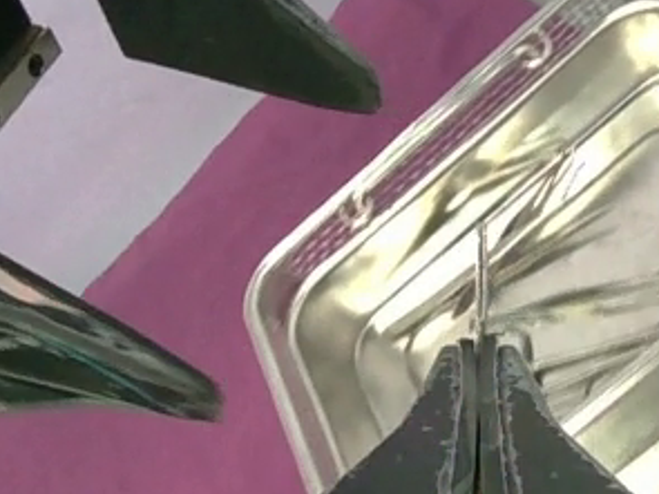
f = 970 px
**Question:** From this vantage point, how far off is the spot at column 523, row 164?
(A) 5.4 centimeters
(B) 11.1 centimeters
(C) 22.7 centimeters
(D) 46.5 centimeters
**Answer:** D

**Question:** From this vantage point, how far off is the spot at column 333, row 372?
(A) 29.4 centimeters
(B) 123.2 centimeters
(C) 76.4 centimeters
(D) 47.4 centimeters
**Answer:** D

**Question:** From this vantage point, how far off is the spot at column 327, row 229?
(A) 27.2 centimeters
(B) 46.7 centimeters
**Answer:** B

